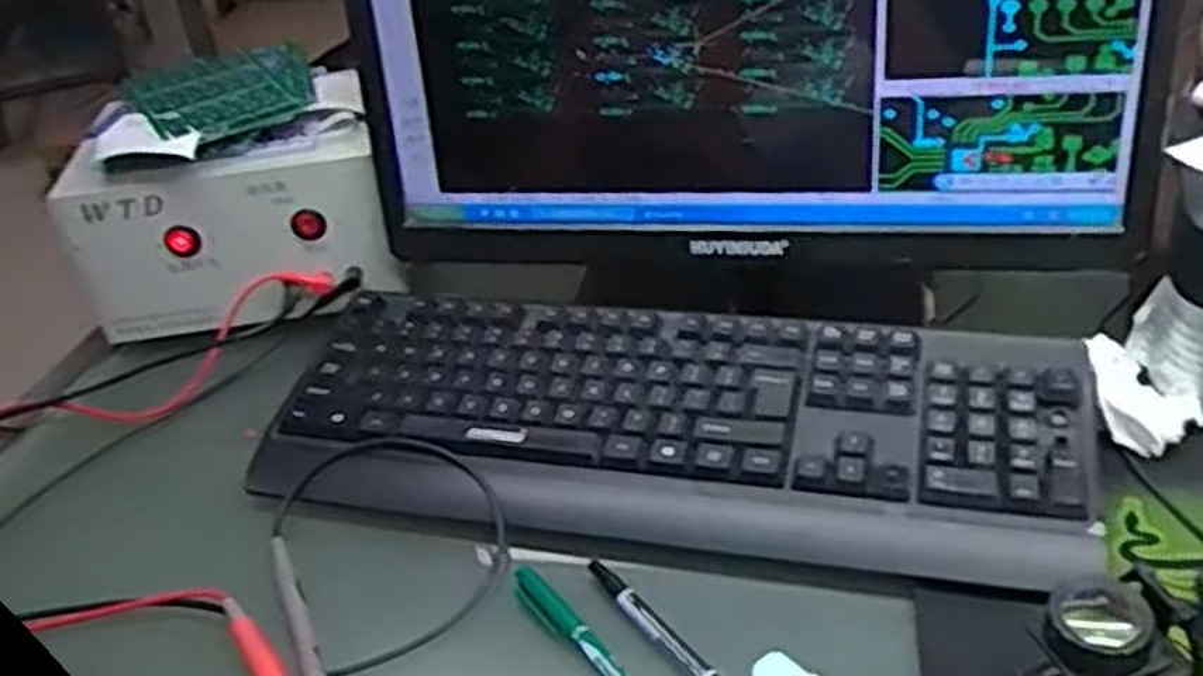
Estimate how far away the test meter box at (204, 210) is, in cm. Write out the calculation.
Endpoints: (63, 248), (375, 176)
Actual span ≈ 21.4 cm
Span in pixels = √((375 - 63)² + (248 - 176)²) = 320 px
Focal length ≈ 1100 px
Distance = focal length × actual span / span in pixels = 1100 × 21.4 / 320 = 73.6 cm
